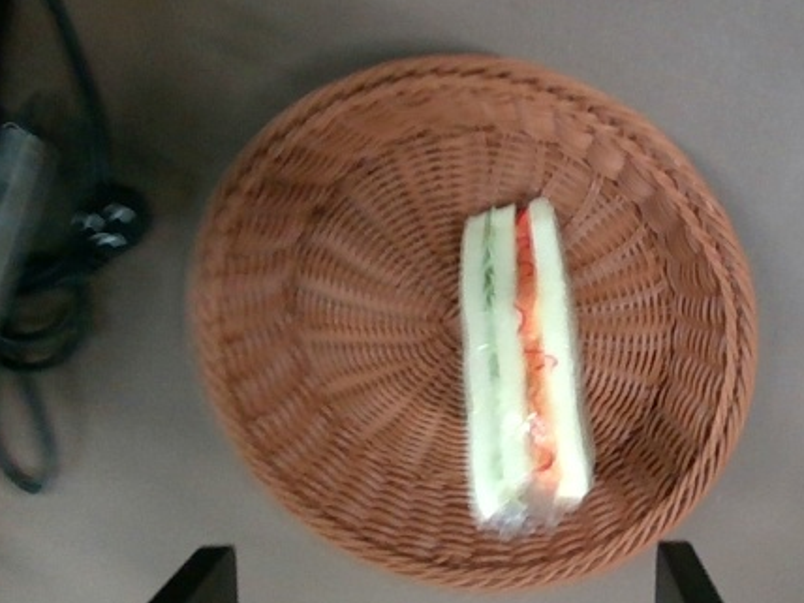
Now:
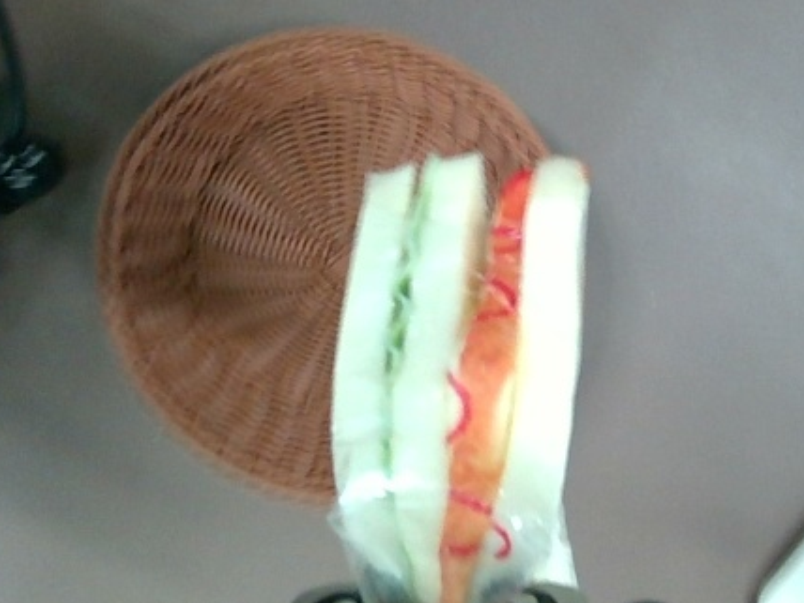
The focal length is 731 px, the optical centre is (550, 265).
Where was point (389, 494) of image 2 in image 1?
moved
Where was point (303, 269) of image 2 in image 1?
[418, 322]
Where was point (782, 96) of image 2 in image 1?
out of view
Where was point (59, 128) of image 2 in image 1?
[144, 175]
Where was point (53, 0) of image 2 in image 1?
[128, 32]
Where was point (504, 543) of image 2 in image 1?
moved
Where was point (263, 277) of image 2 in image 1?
[373, 338]
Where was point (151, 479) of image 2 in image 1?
[264, 545]
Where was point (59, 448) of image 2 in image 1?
[169, 511]
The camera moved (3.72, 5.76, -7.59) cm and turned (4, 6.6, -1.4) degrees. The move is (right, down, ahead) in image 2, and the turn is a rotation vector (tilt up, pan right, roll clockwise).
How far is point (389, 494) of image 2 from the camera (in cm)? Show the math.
Same point in image 1: it moved, so can't triangulate
Estimated depth: about 13.9 cm
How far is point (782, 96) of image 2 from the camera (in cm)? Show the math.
Same point in image 1: out of view, so can't triangulate
Estimated depth: about 46.8 cm
